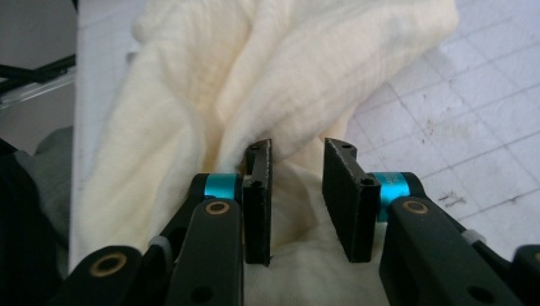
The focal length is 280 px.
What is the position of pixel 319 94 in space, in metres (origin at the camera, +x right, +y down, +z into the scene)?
(0.018, -0.021, 0.103)

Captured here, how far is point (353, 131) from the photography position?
120 mm

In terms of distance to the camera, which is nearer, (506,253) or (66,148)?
(506,253)

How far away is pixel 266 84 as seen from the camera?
10.2 cm

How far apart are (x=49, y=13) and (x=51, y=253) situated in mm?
1741

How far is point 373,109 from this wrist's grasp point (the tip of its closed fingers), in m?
0.05

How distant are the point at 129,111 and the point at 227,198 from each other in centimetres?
7.7

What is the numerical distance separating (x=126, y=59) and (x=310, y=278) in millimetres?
173

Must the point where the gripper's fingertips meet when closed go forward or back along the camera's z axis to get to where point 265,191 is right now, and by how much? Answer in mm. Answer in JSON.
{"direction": "back", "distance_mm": 38}

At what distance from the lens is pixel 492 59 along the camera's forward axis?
0.13 metres

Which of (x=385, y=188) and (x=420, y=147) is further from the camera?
(x=420, y=147)

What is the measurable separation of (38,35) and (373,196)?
1.82 meters

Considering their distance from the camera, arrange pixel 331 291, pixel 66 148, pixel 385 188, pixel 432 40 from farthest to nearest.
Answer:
pixel 66 148
pixel 432 40
pixel 331 291
pixel 385 188

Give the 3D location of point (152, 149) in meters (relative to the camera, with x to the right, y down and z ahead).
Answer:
(-0.050, -0.001, 0.117)

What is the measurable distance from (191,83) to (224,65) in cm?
2.0

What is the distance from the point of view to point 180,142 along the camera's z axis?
0.374 feet

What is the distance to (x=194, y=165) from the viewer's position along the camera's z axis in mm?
109

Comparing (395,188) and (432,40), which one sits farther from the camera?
(432,40)

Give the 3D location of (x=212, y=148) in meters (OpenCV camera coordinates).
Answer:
(-0.025, -0.002, 0.121)

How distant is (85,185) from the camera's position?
0.12m

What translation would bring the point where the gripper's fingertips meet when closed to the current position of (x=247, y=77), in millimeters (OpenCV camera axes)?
(-19, -42, 19)

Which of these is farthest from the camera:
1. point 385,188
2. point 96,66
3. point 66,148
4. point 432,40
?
point 66,148

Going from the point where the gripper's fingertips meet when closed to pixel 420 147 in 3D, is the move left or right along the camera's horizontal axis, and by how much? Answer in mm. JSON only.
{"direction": "right", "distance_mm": 56}

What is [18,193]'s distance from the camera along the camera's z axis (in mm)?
228

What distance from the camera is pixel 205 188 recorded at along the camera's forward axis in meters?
0.08

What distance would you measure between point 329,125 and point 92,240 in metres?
0.10

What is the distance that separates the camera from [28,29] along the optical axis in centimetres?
138.3
